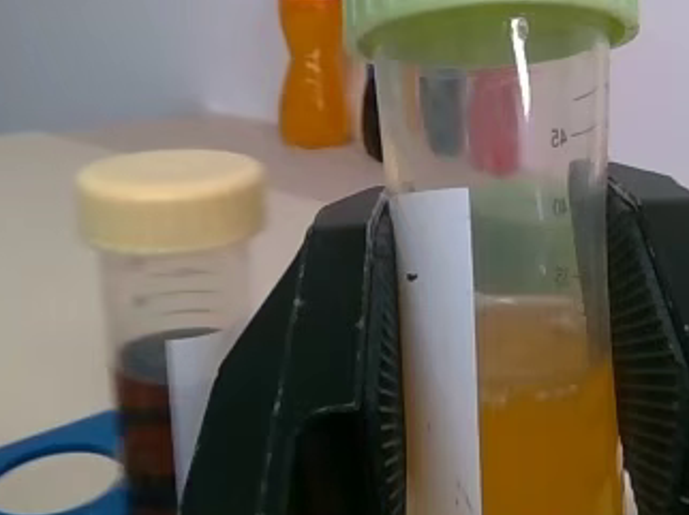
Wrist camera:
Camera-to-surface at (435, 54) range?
roughly 8.1 centimeters
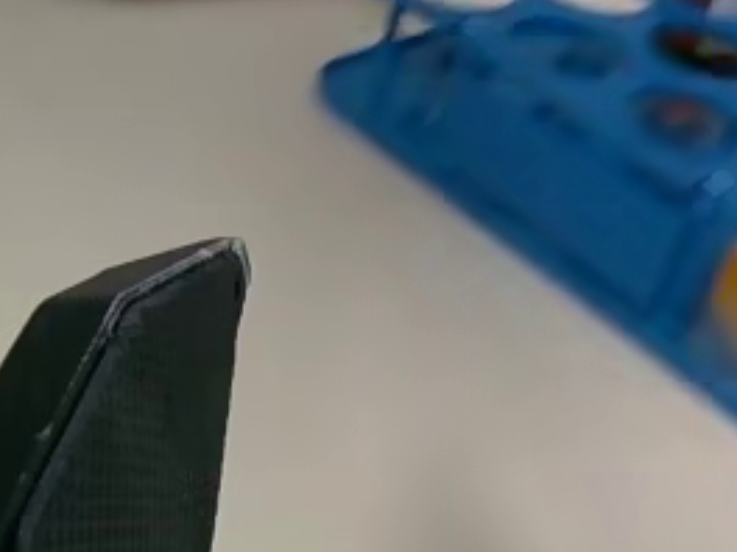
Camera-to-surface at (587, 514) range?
roughly 20.1 centimeters
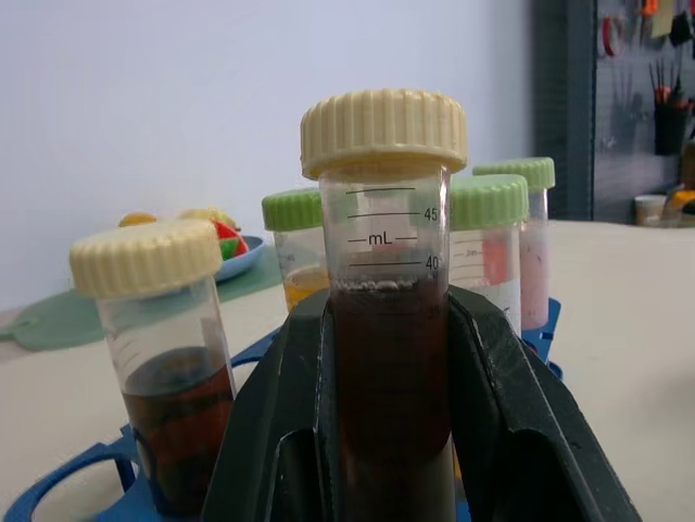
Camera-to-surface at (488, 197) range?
roughly 11.8 centimeters
